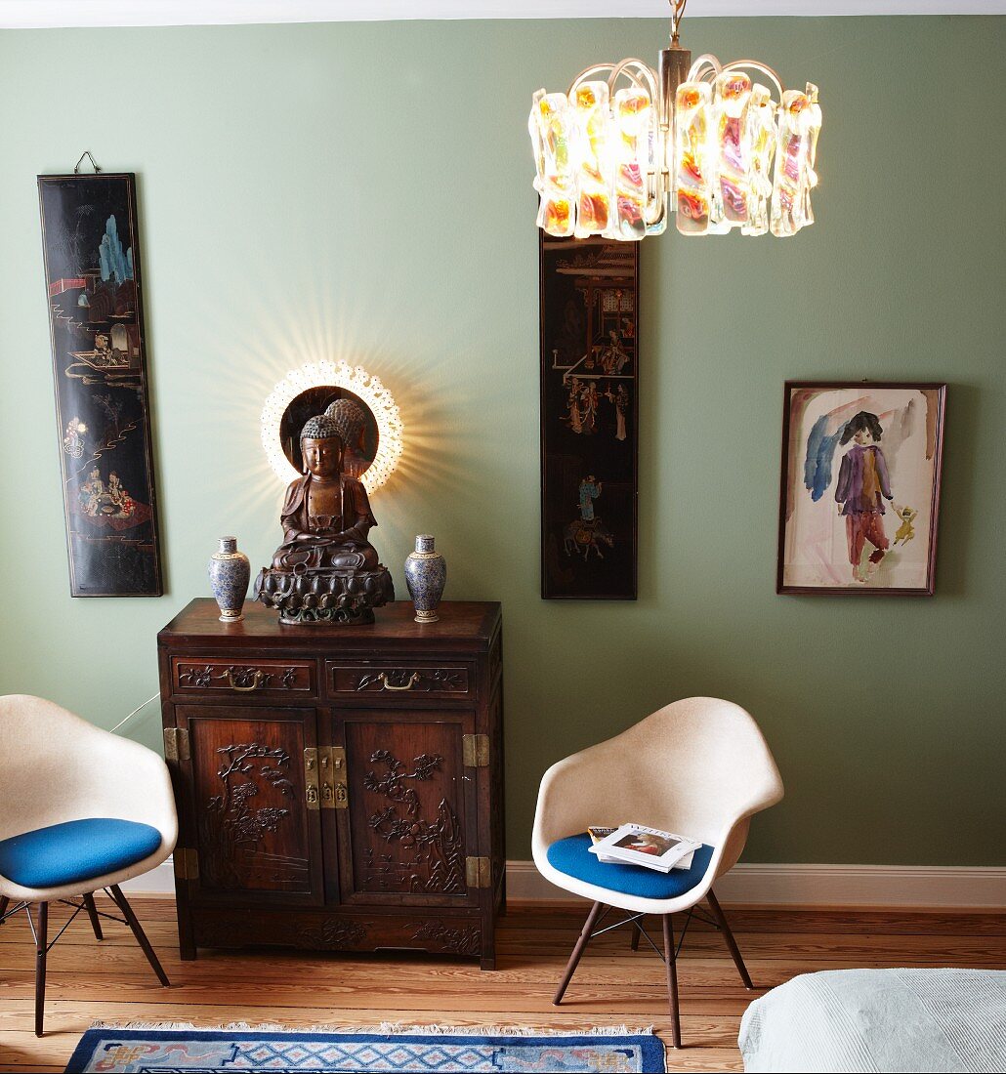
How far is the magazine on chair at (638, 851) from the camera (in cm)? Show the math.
Endpoints: (589, 829), (701, 847)
Real size ≈ 33.4 cm
Size in the image = √((701 - 589)² + (847 - 829)²) = 113 px
Focal length ≈ 1020 px
Depth = focal length · real size / size in the image = 1020 · 33.4 / 113 = 301.5 cm
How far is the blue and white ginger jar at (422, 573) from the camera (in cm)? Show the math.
Endpoints: (425, 534), (425, 623)
Real size ≈ 28.1 cm
Size in the image = 623 - 534 = 89 px
Depth = focal length · real size / size in the image = 1020 · 28.1 / 89 = 322.0 cm
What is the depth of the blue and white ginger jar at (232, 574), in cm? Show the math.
Endpoints: (229, 536), (229, 623)
Real size ≈ 27.4 cm
Size in the image = 623 - 536 = 87 px
Depth = focal length · real size / size in the image = 1020 · 27.4 / 87 = 321.2 cm
